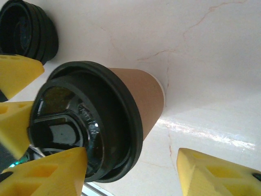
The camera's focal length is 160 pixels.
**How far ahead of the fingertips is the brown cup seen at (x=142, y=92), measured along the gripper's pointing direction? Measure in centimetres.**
4.2 cm.

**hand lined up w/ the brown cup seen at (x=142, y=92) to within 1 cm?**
Nope.

